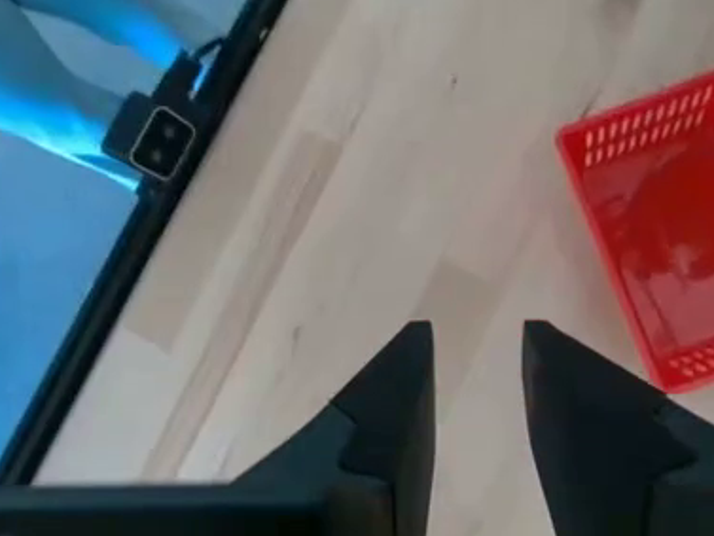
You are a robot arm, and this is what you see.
Could you estimate how far the point at (52,317) is from the camera? No need to be exact.
53 in

At what distance from the camera does the point at (432,163) appear? No need to be exact.
16 in

the point at (394,375) further than 4 in from cam
Write 1 for yes and 0 for no.
0

distance from camera to the point at (648,169)? No need to be exact.
14 in

I want to know how far the point at (648,169) is from the point at (311,156). No need to be exact.
9 in

How much distance separates the camera from the point at (91,472)? No need to be exact.
17 in

What's the z-distance of the point at (311,156) from the camera? No need to be exact.
17 in

